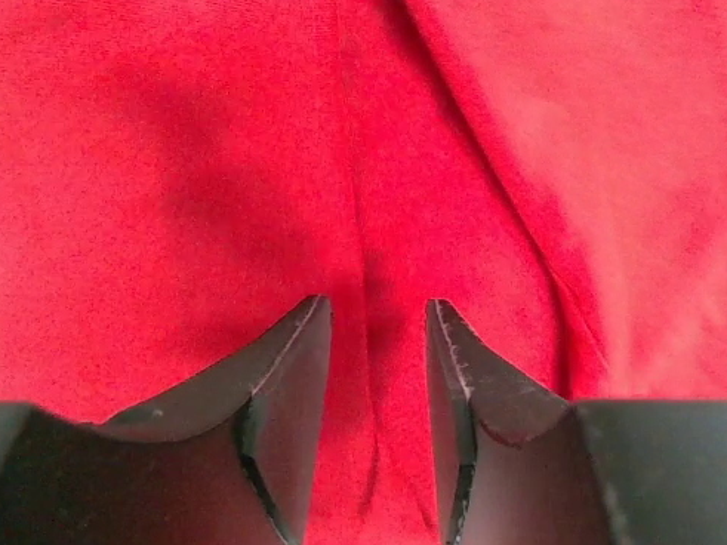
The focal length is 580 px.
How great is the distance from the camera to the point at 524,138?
0.166m

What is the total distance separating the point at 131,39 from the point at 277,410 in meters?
0.102

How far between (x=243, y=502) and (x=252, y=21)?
0.115m

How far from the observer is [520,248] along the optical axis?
7.12 inches

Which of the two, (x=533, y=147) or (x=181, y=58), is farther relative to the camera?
(x=533, y=147)

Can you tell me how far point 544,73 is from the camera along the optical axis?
16.6 centimetres

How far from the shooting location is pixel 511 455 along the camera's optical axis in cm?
4.4

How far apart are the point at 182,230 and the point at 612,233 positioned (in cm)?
13.3

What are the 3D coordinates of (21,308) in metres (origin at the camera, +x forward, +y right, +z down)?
(0.155, -0.089, 0.009)

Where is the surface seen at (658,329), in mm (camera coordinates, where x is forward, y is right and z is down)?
(204, 106, 21)

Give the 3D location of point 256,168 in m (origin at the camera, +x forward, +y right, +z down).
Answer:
(0.155, -0.028, -0.028)

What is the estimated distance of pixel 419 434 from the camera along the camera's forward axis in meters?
0.192

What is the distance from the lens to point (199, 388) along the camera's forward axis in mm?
89

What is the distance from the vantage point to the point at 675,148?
18.7 cm

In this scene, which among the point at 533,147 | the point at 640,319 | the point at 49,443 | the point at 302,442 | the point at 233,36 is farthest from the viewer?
the point at 640,319

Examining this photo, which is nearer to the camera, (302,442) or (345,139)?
(302,442)

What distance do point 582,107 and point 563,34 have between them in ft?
0.076

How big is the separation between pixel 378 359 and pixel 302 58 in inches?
3.59

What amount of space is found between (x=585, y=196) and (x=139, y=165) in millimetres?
130

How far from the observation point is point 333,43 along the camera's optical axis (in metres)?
0.150

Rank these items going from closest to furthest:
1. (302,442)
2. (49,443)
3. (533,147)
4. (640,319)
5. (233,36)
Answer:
1. (49,443)
2. (302,442)
3. (233,36)
4. (533,147)
5. (640,319)

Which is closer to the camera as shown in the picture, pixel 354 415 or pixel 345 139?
pixel 345 139

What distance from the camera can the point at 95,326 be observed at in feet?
0.526
